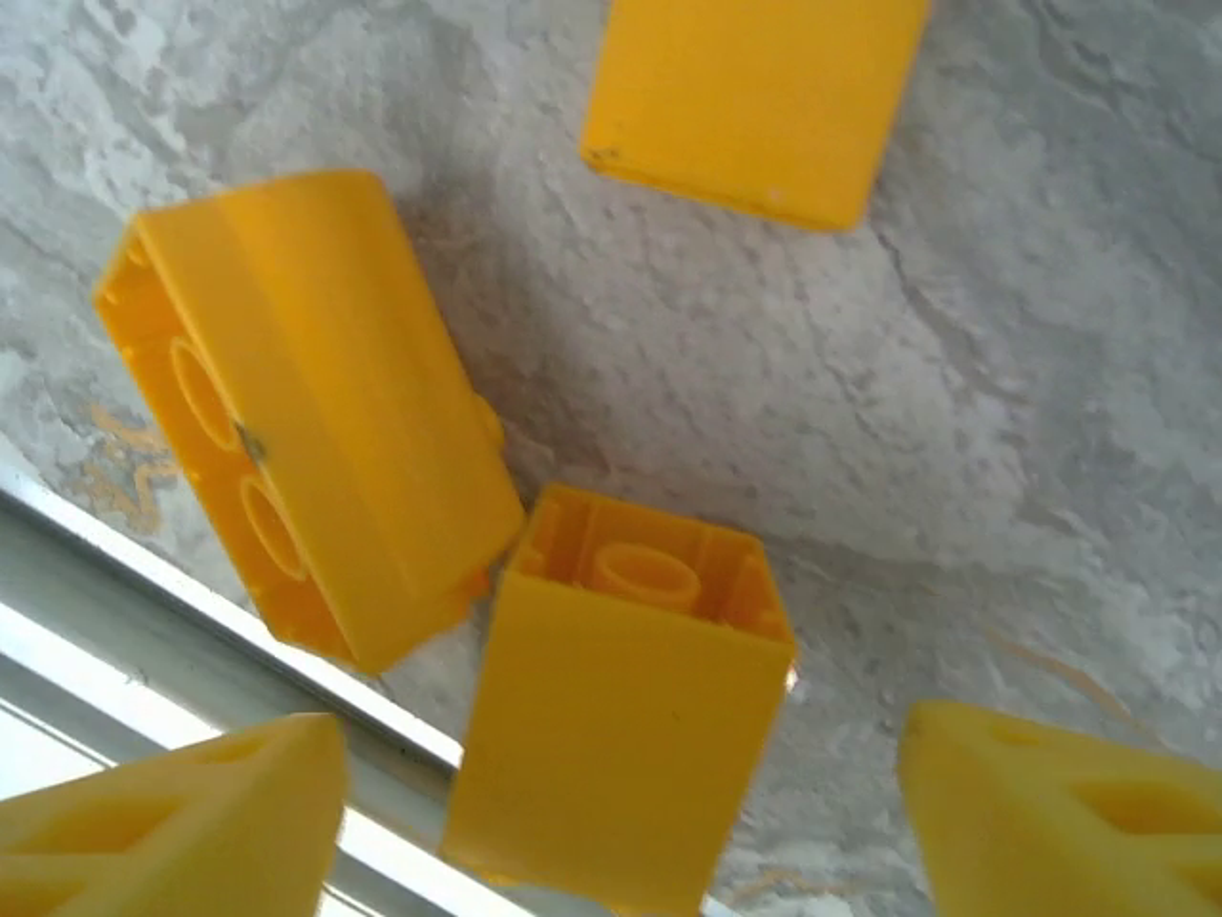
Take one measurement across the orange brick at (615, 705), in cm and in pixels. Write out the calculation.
True span ≈ 3.1 cm
Edge pixels: (482, 671), (765, 745)
Span in pixels = sqrt((765 - 482)^2 + (745 - 671)^2) = 293 px
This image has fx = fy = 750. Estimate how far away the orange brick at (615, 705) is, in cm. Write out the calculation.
Depth = focal length * true span / span in pixels = 750 * 3.1 / 293 = 7.9 cm
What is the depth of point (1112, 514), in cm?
10.3
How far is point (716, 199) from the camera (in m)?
0.08
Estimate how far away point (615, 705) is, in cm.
7.9
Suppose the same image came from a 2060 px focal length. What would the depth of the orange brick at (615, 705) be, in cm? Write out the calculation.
Depth = focal length * true span / span in pixels = 2060 * 3.1 / 293 = 21.8 cm
